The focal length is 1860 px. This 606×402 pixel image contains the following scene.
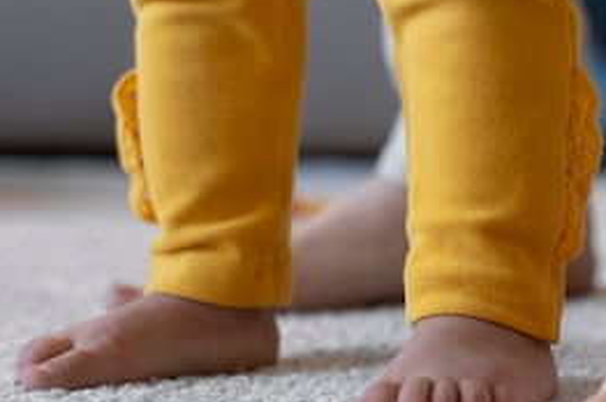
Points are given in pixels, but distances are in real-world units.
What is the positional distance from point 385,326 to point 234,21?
0.25m

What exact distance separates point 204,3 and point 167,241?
11 centimetres

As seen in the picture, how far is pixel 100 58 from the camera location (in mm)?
2127

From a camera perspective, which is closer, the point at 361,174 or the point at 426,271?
the point at 426,271

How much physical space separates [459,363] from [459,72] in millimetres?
122

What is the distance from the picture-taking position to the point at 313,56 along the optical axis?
6.88ft

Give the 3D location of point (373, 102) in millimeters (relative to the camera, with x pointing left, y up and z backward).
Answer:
(-80, 112, -2109)

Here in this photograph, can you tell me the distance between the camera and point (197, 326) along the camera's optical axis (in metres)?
0.84

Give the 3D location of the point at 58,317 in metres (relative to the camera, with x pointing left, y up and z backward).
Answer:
(0.14, -0.07, -1.06)

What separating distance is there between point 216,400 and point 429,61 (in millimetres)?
166

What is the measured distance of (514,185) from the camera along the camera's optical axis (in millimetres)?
762

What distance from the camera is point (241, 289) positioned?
85 cm

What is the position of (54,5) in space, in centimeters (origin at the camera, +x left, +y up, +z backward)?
(28, 22, -212)

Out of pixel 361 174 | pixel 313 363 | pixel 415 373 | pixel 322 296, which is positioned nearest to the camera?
pixel 415 373

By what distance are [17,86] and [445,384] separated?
1.49 m

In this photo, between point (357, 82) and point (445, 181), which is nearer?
point (445, 181)

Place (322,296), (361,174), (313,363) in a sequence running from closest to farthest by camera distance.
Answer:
(313,363)
(322,296)
(361,174)

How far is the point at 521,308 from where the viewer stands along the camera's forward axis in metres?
0.76

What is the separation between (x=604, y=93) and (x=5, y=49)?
684 millimetres

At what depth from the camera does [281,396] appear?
777 millimetres

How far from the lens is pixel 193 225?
2.79ft

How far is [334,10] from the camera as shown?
2.09 metres
